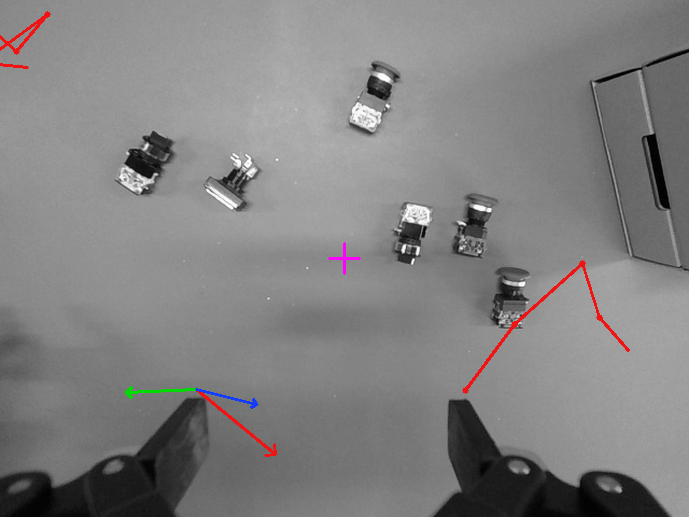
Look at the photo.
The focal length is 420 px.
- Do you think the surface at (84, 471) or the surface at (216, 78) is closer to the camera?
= surface at (216, 78)
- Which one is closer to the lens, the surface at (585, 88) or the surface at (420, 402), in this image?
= surface at (585, 88)
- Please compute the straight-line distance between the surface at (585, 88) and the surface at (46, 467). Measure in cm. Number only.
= 91.1
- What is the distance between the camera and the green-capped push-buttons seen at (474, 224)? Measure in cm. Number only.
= 53.6
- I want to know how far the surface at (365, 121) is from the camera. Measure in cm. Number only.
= 50.0
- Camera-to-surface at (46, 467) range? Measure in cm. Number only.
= 60.6
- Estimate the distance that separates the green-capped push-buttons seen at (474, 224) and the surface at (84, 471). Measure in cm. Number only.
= 66.2
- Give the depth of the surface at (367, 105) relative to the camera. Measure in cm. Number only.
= 49.6
